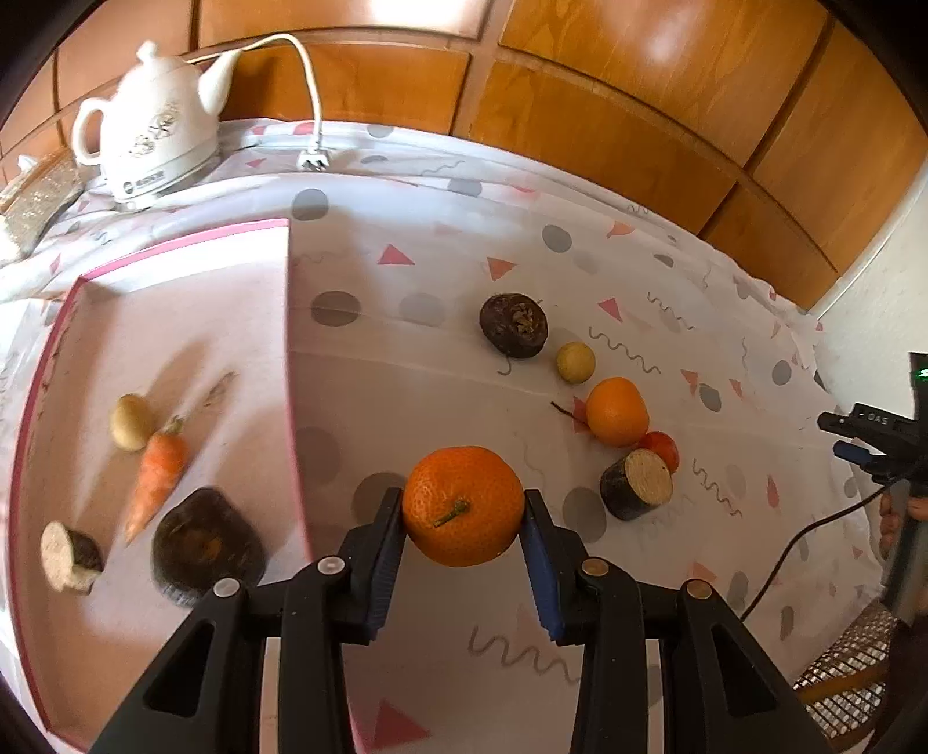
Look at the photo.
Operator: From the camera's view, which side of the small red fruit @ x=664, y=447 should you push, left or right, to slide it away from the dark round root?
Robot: left
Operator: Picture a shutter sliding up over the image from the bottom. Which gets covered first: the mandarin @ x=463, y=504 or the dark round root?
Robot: the mandarin
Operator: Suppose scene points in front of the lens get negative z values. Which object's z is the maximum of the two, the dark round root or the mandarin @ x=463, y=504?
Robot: the mandarin
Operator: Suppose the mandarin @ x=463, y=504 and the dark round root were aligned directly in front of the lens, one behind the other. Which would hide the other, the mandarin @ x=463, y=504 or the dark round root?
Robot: the mandarin
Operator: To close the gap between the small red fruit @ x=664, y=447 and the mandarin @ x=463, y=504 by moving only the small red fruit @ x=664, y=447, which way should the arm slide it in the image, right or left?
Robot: left
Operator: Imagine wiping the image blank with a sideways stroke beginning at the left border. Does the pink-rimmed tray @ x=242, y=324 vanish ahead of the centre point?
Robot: yes
